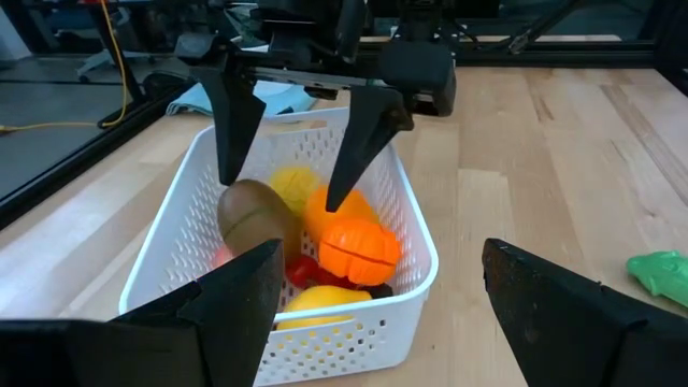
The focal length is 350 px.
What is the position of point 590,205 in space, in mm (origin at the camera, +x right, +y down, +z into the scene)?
(213, 7, 301)

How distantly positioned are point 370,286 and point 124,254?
223 mm

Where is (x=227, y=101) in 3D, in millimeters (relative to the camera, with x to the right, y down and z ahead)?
(-78, -62, 225)

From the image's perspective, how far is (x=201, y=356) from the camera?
0.063m

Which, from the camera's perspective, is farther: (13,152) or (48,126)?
(48,126)

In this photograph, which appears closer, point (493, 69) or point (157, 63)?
point (493, 69)

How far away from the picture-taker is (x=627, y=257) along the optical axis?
10.02 inches

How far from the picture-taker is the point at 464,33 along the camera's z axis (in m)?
0.618

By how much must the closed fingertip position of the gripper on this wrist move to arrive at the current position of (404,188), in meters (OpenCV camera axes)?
(0.023, -0.024, 0.094)

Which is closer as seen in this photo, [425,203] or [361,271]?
[361,271]

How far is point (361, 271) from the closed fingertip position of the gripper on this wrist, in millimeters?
92

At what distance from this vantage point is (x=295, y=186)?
28.0 centimetres

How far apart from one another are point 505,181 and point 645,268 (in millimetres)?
131

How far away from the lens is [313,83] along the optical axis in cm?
23.1

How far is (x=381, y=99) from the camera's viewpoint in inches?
7.98

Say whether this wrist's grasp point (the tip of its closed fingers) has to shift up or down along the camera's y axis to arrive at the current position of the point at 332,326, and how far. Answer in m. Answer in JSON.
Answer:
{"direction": "down", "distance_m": 0.039}

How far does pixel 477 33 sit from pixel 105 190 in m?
0.613

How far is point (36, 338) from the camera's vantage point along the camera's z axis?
3.6 centimetres

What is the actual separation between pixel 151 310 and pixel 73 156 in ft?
1.485

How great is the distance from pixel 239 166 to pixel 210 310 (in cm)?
18.6

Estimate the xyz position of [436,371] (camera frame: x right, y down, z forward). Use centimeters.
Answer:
(5.1, 9.9, 19.7)

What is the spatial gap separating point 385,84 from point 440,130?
23.7 centimetres

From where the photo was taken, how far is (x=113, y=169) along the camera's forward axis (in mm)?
405

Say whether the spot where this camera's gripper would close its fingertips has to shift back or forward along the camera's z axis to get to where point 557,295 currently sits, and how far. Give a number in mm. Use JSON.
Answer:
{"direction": "back", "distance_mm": 38}

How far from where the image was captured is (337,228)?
0.698ft

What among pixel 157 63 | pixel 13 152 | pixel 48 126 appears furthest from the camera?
pixel 157 63

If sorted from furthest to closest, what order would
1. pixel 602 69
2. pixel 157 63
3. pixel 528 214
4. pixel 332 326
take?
pixel 157 63 > pixel 602 69 > pixel 528 214 > pixel 332 326
